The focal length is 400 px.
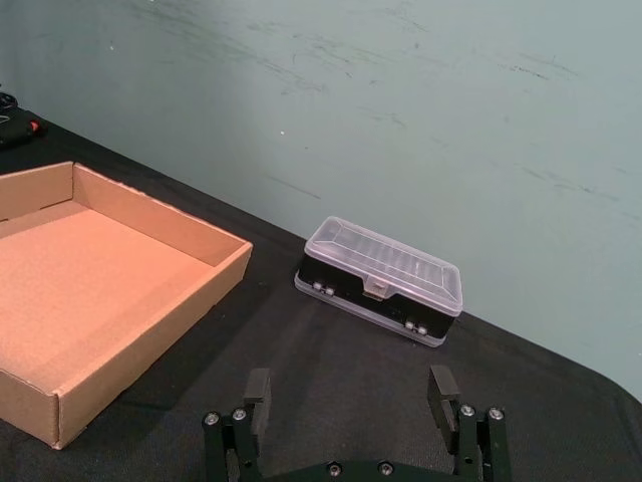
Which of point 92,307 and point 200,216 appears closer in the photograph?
point 92,307

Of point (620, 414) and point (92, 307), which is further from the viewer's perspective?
point (620, 414)

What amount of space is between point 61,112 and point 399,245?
88.3cm

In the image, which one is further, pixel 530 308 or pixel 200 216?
pixel 530 308

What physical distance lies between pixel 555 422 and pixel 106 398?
359 millimetres

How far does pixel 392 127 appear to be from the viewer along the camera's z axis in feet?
2.19

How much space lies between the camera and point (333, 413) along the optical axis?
0.28 metres

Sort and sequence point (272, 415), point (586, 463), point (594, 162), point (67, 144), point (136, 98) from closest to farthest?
point (272, 415) → point (586, 463) → point (67, 144) → point (594, 162) → point (136, 98)

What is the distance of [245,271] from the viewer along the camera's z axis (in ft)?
1.27

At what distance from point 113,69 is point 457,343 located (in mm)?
838

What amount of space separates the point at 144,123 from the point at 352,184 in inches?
18.41

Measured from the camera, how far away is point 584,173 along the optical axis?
594 millimetres

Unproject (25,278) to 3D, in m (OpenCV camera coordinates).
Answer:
(-0.216, 0.027, 0.287)

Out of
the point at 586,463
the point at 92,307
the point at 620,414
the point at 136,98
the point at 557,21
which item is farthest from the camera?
the point at 136,98

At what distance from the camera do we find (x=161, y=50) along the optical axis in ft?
2.49

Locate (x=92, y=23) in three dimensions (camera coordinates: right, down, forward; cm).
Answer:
(-46.0, -44.1, 79.1)

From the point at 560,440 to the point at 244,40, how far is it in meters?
0.72

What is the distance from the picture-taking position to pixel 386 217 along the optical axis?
0.73 meters

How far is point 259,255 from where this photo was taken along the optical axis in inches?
16.58

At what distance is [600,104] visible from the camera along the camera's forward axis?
1.832ft

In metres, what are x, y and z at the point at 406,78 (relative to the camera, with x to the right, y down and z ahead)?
(0.139, -0.262, 0.632)

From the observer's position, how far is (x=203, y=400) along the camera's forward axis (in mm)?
250

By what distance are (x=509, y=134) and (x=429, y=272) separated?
13.40 inches
